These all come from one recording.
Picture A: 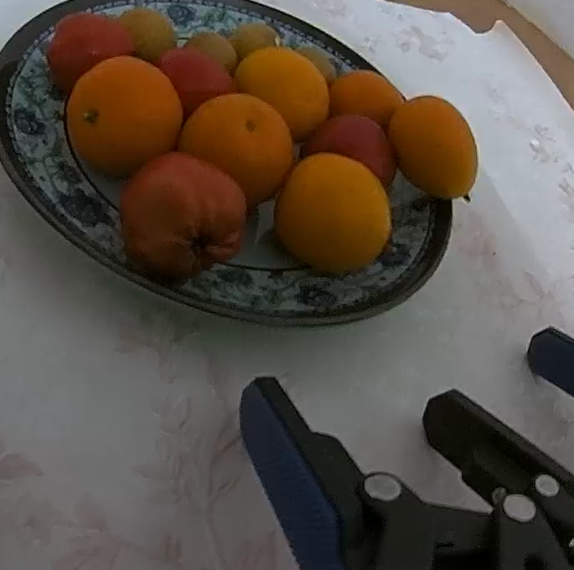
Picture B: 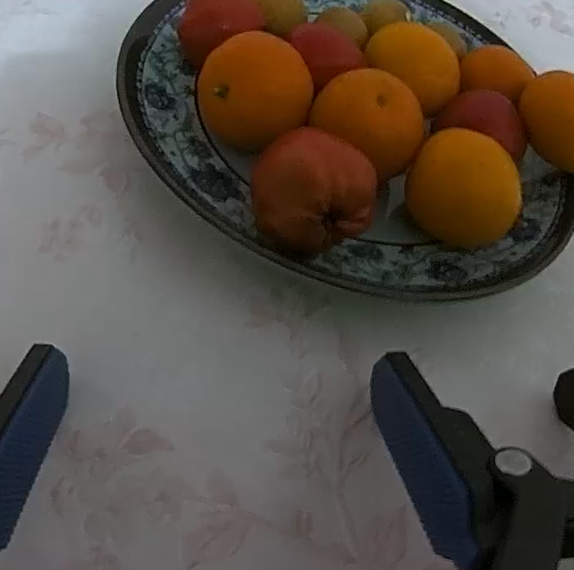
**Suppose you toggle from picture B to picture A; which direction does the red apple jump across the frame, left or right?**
Left

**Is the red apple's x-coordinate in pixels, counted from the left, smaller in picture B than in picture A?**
No

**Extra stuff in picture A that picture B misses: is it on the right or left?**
Right

